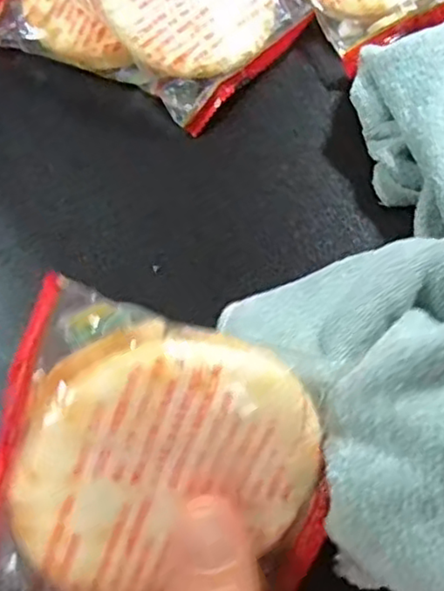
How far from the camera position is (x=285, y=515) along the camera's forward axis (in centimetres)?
18.4

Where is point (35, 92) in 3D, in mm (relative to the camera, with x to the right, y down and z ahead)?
(-93, -102, 329)

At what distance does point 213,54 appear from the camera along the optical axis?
0.292 metres

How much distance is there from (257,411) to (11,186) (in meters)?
0.201

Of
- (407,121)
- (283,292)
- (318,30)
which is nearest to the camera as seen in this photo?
(283,292)

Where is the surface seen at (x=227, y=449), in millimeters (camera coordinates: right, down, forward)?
(1, 39, 168)

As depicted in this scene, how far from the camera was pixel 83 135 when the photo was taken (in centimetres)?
32.0

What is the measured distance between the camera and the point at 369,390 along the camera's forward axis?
0.572 feet

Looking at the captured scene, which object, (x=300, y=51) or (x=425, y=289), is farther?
(x=300, y=51)

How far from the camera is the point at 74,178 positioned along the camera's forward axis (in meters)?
0.314

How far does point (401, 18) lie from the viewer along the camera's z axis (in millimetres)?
296

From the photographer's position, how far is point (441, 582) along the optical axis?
0.184m

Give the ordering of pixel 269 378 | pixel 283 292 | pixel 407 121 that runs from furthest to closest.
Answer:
pixel 407 121
pixel 283 292
pixel 269 378

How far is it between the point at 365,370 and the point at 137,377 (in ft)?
0.204

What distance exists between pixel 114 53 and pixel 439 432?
23.2 cm

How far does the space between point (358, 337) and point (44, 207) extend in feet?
0.593

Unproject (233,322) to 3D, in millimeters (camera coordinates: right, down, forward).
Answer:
(4, 9, 222)

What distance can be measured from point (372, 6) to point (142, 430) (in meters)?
0.234

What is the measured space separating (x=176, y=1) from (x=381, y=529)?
0.236m

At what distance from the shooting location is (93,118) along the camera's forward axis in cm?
32.1

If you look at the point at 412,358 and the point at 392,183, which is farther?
the point at 392,183

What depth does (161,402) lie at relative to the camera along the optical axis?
0.158 m

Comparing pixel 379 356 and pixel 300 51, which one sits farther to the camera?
pixel 300 51
